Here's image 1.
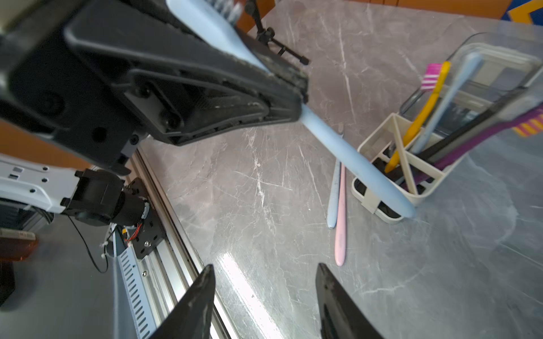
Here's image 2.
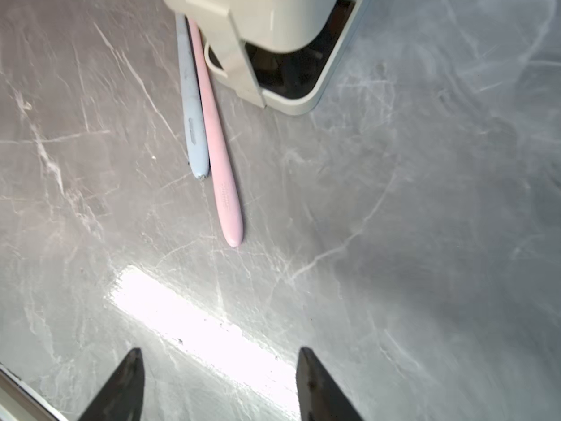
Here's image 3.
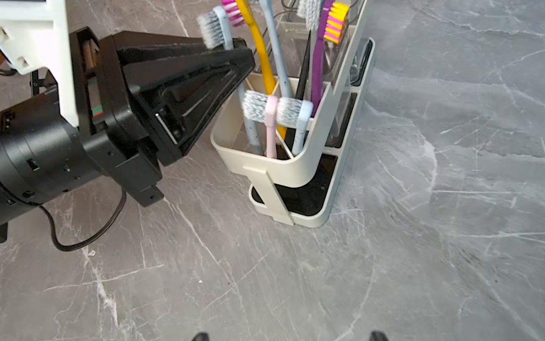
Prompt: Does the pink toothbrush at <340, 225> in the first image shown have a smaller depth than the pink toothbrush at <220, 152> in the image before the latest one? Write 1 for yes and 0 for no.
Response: 0

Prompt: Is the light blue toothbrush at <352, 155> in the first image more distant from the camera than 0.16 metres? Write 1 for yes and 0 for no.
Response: 0

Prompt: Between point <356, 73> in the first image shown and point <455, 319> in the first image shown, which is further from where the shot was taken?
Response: Point <356, 73> in the first image shown

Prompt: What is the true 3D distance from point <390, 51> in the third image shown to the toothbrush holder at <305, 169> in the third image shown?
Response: 0.242 metres

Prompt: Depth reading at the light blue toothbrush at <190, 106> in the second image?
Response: 0.203 metres

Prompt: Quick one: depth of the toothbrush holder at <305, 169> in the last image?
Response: 0.248 metres

